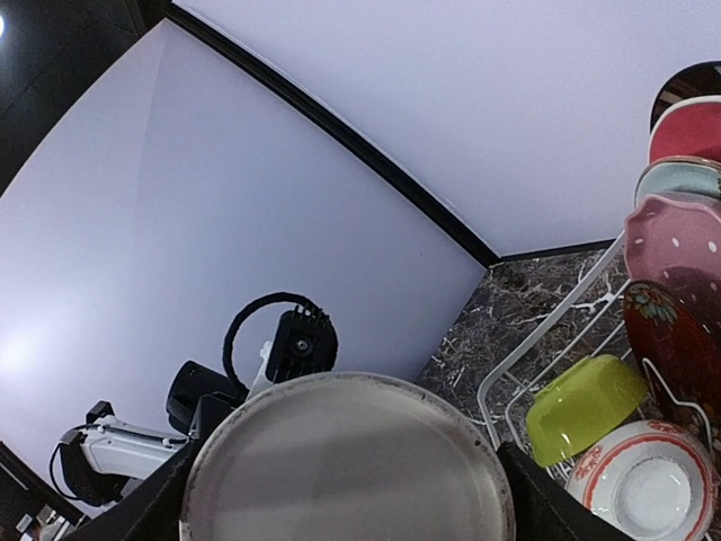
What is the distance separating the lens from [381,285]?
76.4 cm

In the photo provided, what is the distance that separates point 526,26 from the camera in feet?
1.04

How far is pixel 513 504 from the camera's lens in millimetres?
75

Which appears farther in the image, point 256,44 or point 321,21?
point 256,44

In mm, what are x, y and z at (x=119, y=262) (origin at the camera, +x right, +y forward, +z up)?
(-443, 654, 18)

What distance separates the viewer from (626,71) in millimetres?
275

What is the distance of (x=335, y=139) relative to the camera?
76.4cm

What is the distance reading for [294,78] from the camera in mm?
707

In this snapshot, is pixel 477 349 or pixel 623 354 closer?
pixel 623 354

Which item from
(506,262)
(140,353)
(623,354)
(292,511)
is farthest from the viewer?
(506,262)

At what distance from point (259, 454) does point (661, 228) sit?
10.74 inches

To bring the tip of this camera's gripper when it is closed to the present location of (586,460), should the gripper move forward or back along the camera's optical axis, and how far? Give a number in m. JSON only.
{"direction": "forward", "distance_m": 0.103}

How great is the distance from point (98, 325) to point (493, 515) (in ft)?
2.52

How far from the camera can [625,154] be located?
1.172 feet

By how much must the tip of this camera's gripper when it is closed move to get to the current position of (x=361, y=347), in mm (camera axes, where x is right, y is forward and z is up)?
(21, 652, -97)

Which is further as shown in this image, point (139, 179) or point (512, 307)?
point (139, 179)

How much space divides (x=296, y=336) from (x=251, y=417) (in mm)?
158

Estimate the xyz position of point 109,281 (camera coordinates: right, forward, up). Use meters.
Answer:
(-0.463, 0.647, -0.019)

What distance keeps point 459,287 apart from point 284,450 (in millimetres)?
762

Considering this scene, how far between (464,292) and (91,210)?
0.79 meters

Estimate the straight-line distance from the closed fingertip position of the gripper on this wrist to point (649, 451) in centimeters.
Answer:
19.0

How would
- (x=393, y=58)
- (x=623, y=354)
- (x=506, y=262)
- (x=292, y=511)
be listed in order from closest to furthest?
(x=292, y=511)
(x=623, y=354)
(x=393, y=58)
(x=506, y=262)

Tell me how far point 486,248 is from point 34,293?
0.96 m

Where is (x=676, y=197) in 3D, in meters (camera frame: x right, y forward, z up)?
(0.183, 0.160, 0.041)

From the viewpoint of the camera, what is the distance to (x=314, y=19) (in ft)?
1.68

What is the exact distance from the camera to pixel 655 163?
18.4 cm

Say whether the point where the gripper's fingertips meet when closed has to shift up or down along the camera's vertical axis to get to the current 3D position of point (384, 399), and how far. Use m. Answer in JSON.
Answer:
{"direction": "up", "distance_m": 0.023}
